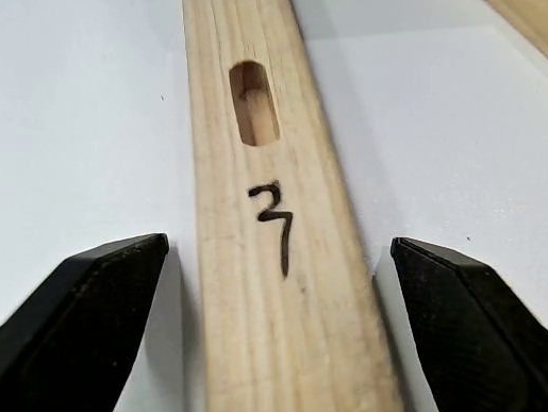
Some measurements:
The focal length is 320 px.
Compute the depth of the loose stool leg at <261, 178> in camera coordinates.
a: 0.152 m
b: 0.056 m
c: 0.034 m
d: 0.093 m
d
am i right that the spot at <478, 283> is further from camera than the spot at <274, 146>
a: Yes
b: No
b
Report the depth value at the spot at <258, 293>.
a: 0.078 m
b: 0.111 m
c: 0.157 m
d: 0.222 m
a
If you measured straight from the loose stool leg at <261, 178> to the spot at <274, 192> with a ruler, what would you get? (in metres)
0.006 m.
Depth estimate for the spot at <339, 9>, please.
a: 0.083 m
b: 0.041 m
c: 0.169 m
c
Can you tell how far the spot at <274, 192> is from the camera?
a: 0.046 m
b: 0.091 m
b
I'd like the distance from the camera to the spot at <198, 137>.
a: 0.210 m
b: 0.098 m
c: 0.447 m
d: 0.046 m
b
